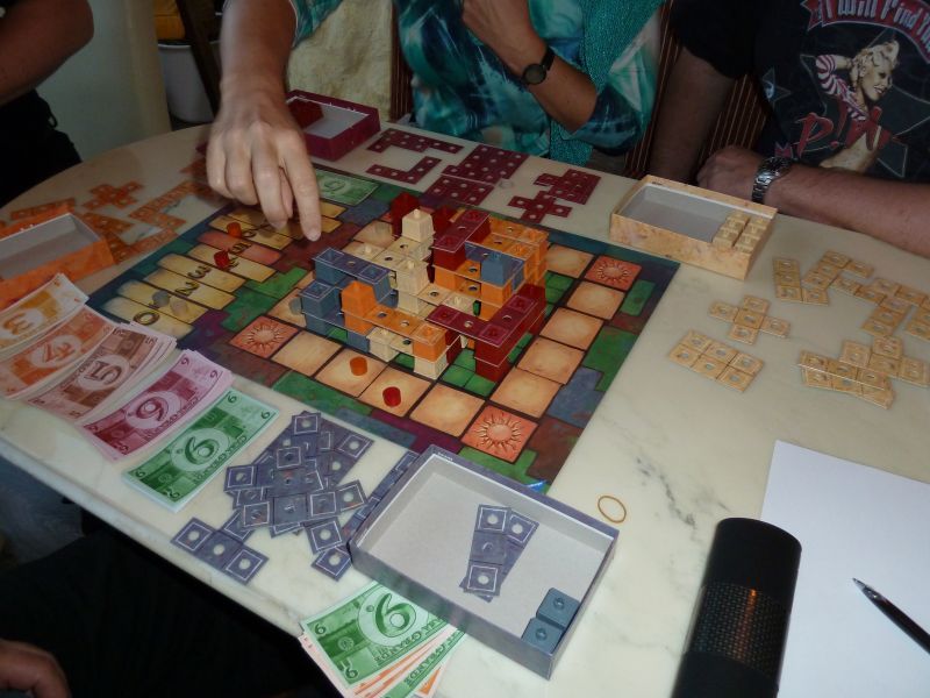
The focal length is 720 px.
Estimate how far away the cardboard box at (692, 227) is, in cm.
79.8
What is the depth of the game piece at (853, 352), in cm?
65.5
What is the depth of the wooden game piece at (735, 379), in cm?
64.2
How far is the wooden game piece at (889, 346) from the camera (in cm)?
66.3
